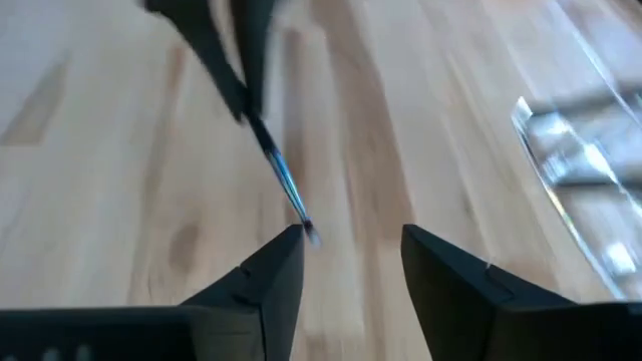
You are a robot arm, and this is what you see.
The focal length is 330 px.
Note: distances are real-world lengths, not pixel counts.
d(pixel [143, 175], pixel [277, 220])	4.1 inches.
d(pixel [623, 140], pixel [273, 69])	11.8 inches.
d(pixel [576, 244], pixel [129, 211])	11.9 inches.
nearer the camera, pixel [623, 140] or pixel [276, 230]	Pixel [276, 230].
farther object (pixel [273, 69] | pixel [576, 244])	Pixel [273, 69].
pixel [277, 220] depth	8.6 inches.
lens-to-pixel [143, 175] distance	9.2 inches.
